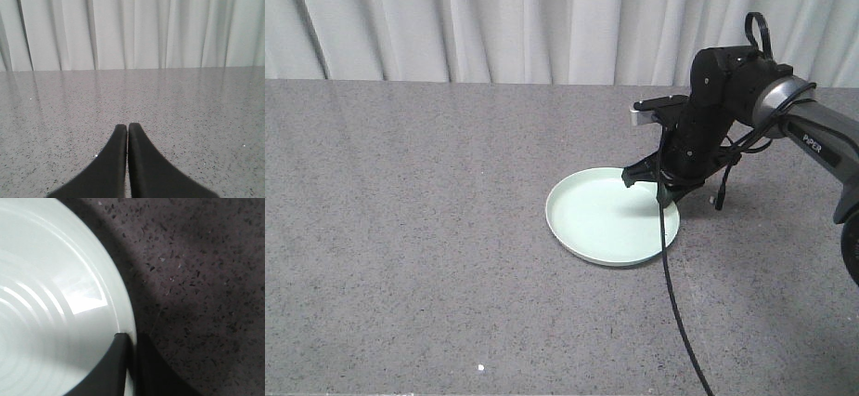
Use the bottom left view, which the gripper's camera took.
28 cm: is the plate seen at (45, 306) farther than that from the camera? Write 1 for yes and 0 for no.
0

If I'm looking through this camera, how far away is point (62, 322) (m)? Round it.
The distance between the lens and point (62, 322) is 0.14 m.

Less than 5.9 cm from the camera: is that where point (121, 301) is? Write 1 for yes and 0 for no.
0

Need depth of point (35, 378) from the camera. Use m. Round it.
Point (35, 378) lies at roughly 0.14 m from the camera.

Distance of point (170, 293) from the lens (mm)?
From where the picture was taken, point (170, 293) is about 137 mm away.

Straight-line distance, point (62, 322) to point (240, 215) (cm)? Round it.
The distance separating point (62, 322) and point (240, 215) is roughly 12 cm.

